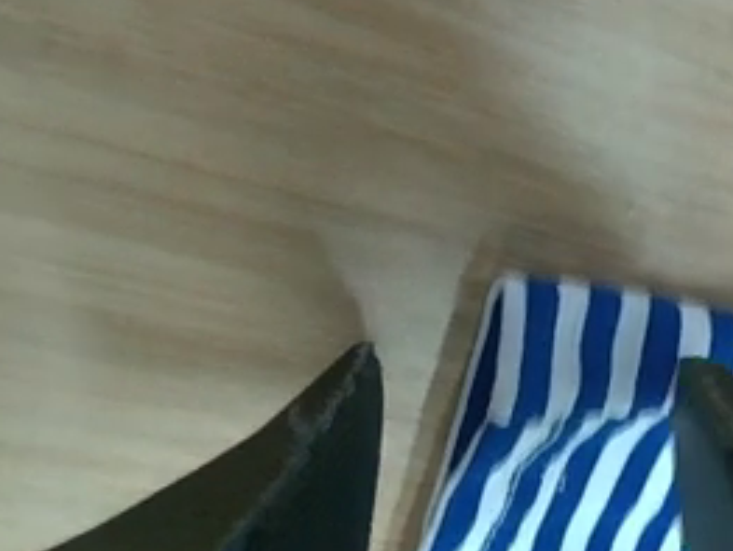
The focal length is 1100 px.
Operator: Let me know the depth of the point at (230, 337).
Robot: 14.9 cm or so.
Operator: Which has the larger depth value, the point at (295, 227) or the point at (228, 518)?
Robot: The point at (295, 227), I'd say.
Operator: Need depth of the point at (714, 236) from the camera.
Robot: 15.3 cm, roughly.
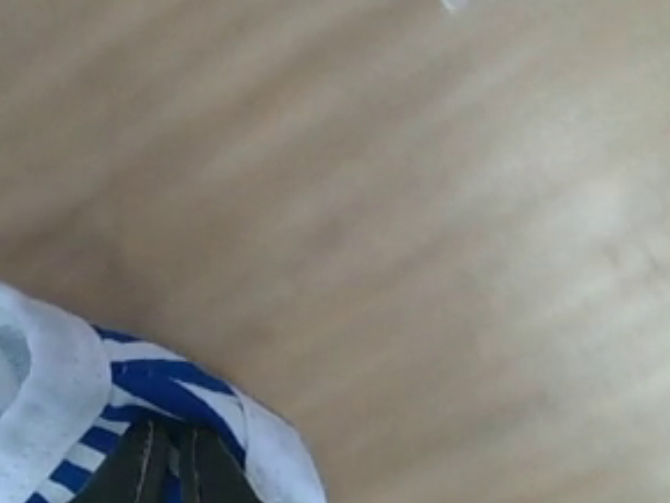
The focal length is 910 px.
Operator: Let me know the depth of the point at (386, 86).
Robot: 14.4 cm or so.
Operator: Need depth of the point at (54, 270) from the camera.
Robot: 14.5 cm, roughly.
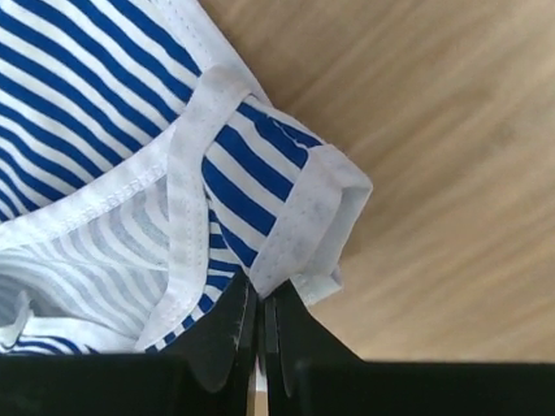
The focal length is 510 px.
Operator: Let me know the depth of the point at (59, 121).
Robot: 16.9 cm or so.
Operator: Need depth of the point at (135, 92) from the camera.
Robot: 15.7 cm, roughly.
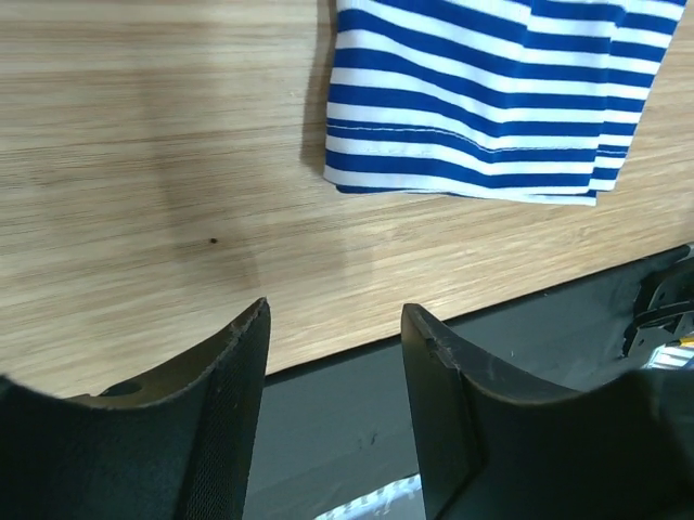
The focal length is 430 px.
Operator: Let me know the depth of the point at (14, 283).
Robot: 11.9 cm or so.
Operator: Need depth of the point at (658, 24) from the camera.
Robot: 15.9 cm, roughly.
